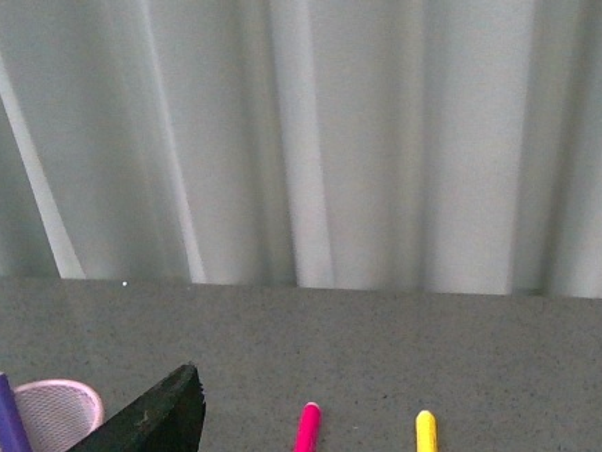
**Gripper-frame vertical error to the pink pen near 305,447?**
The up/down offset of the pink pen near 305,447 from the tool axis, in the tool frame, is 272 millimetres down.

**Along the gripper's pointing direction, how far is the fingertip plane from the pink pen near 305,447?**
The axial distance from the jaws to the pink pen near 305,447 is 224 millimetres.

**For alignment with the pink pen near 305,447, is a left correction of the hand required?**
Yes.

